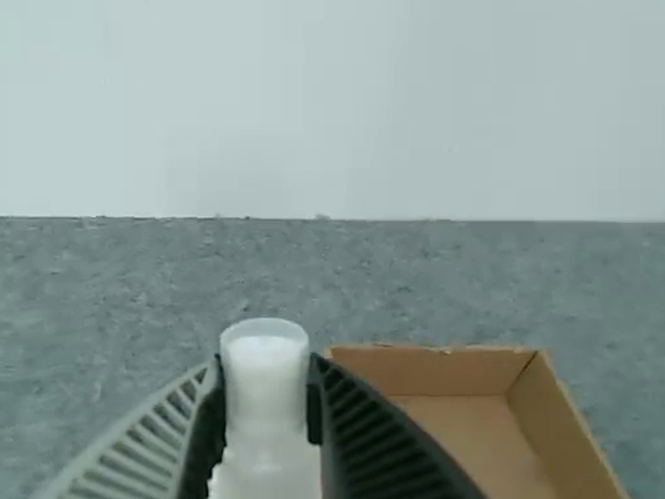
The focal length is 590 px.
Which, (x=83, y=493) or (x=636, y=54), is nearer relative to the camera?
(x=83, y=493)

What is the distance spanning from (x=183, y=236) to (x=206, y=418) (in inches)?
15.60

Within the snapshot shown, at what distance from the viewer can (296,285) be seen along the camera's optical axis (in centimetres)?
47.9

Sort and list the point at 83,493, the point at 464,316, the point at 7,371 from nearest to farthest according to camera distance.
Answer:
the point at 83,493, the point at 7,371, the point at 464,316

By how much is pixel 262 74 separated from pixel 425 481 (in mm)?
425

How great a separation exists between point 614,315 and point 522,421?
155 millimetres

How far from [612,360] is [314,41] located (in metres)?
0.330

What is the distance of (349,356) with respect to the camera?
0.373 metres

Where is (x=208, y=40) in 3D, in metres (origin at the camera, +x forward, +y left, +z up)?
(0.446, 0.092, 0.155)

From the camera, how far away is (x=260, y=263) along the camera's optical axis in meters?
0.488

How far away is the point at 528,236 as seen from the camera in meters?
0.580

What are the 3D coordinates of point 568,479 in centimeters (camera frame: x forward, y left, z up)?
(35.8, -14.1, -13.8)

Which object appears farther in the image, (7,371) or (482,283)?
(482,283)

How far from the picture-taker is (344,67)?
482mm

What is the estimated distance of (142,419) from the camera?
0.332ft

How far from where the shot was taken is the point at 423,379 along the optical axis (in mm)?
397

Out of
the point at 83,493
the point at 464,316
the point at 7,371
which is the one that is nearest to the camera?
the point at 83,493

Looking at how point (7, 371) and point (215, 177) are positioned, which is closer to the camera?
point (7, 371)

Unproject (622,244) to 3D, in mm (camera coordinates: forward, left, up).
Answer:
(594, -280, 4)

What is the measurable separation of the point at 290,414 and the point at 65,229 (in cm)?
38.9

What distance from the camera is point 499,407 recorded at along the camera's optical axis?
41.7 cm

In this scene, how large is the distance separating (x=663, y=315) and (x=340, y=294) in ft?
0.880

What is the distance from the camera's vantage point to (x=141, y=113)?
468 millimetres
